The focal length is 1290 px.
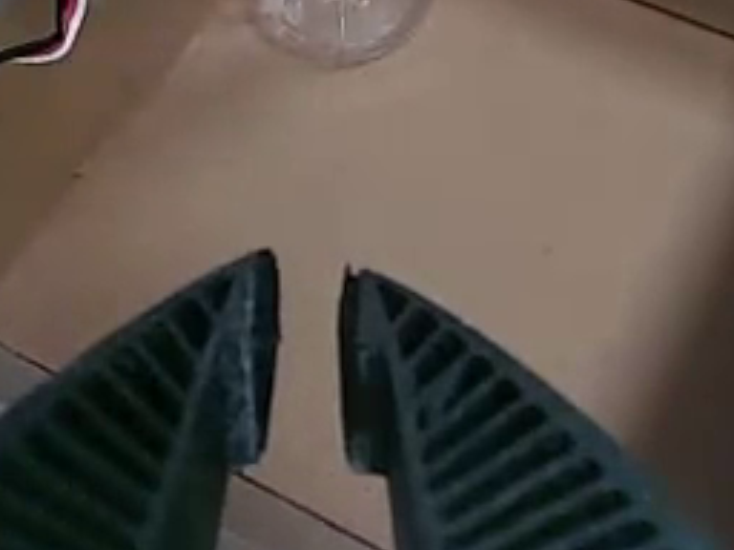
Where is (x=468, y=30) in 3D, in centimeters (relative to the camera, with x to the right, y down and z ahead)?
(2.3, -5.6, 29.4)

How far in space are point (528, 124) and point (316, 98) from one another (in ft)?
0.154

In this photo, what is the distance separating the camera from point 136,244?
26.2cm

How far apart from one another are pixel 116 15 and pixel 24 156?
3.4 centimetres

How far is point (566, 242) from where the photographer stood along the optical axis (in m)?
0.262

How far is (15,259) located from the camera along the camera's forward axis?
26.0 centimetres

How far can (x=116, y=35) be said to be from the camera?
0.861ft

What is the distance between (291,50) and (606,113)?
0.235 feet

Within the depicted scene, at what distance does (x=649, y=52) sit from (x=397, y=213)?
0.239ft

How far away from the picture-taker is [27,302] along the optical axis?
255 millimetres

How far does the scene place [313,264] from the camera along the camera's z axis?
259 millimetres

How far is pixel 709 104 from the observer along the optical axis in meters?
0.282

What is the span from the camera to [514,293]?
25.6 cm

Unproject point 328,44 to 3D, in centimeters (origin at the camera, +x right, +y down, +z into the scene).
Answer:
(-0.9, -5.2, 28.8)

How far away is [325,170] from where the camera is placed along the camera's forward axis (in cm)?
27.2

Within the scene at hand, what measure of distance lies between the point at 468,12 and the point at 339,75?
0.036m

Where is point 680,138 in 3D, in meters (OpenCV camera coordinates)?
(0.068, -0.029, 0.276)
